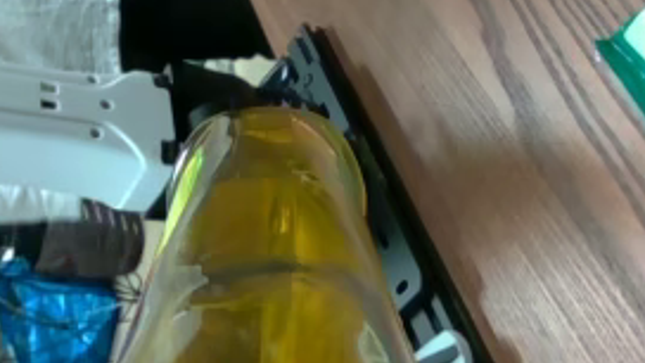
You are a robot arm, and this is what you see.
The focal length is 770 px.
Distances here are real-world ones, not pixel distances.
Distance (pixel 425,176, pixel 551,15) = 12.3 cm.
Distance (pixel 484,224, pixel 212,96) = 17.0 cm.
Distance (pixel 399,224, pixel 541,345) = 11.5 cm.
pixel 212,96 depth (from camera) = 43.0 cm.
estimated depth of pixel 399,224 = 48.0 cm.
